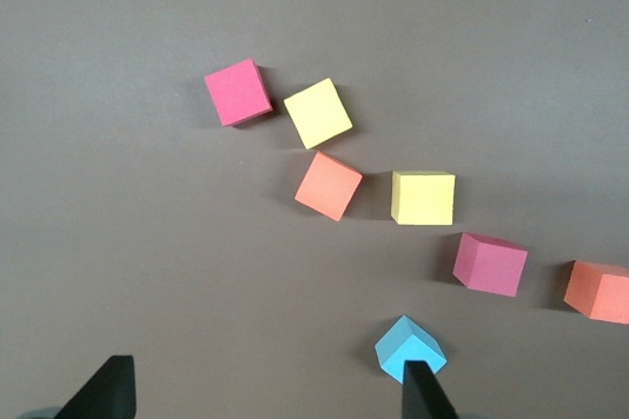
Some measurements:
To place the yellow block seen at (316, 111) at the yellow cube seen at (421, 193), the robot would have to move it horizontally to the right in the image.
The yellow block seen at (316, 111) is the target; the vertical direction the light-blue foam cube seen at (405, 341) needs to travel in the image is up.
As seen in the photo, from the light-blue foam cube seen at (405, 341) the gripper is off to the left.
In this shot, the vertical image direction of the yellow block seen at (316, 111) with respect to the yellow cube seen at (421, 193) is up.
